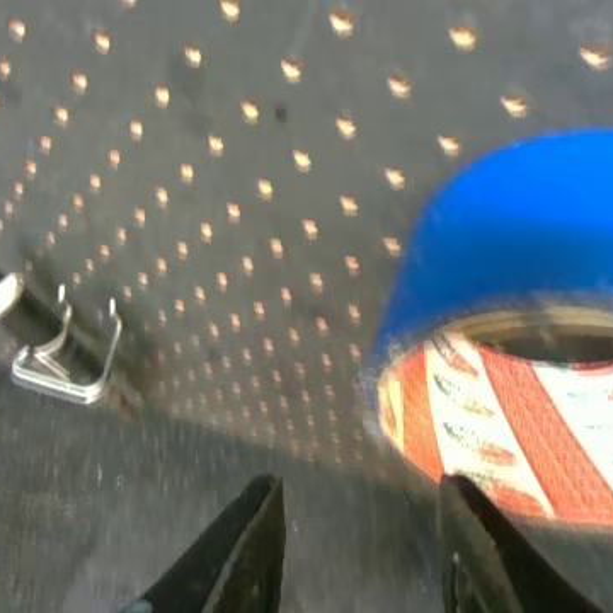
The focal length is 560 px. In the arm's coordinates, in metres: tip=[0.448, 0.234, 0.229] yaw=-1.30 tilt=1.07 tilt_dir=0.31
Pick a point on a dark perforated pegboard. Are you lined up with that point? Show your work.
Dark perforated pegboard: at (159, 103)
Where the gripper would land, going straight down: (389, 604)
Offset right in the picture ≈ -0.057 m
Offset up in the picture ≈ 0.102 m
Picture right, in the arm's axes = (cos(yaw), sin(yaw)) = (cos(-1.30), sin(-1.30)) = (0.267, -0.964)
Picture up, in the arm's axes = (-sin(yaw), cos(yaw)) = (0.964, 0.267)
Move = offset right * picture right + offset up * picture up = -0.057 * (0.267, -0.964) + 0.102 * (0.964, 0.267) = (0.083, 0.082) m
Goal = tip + move = (0.448, 0.234) + (0.083, 0.082) = (0.531, 0.316) m
Length of the move = sqrt(0.083^2 + 0.082^2) = 0.117 m
Lined up (within 0.02 m)? 0.117 >= 0.02, so no
